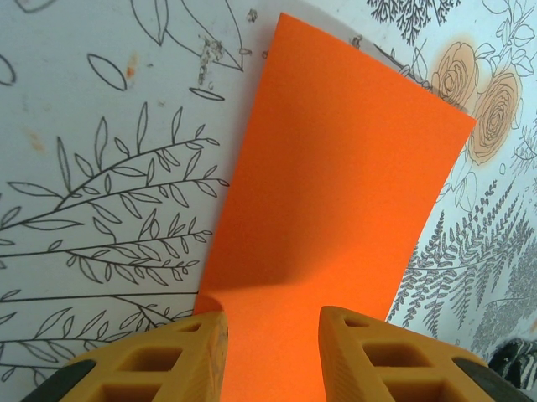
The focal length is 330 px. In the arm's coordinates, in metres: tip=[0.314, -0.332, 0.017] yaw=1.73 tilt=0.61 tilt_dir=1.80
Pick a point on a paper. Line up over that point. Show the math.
Paper: pixel (336, 185)
Where the gripper would land: (258, 310)
Offset right in the picture ≈ 0.027 m
Offset up in the picture ≈ 0.034 m
Picture right, in the arm's axes = (cos(yaw), sin(yaw)) = (cos(1.73), sin(1.73)) = (-0.159, 0.987)
Picture up, in the arm's axes = (-sin(yaw), cos(yaw)) = (-0.987, -0.159)
Move = offset right × picture right + offset up × picture up = 0.027 × (-0.159, 0.987) + 0.034 × (-0.987, -0.159) = (-0.038, 0.021) m
Target = tip + move = (0.314, -0.332) + (-0.038, 0.021) = (0.276, -0.311) m
Length of the move = √((-0.038)² + 0.021²) = 0.043 m
Already lined up (within 0.02 m)? 0.043 ≥ 0.02, so no
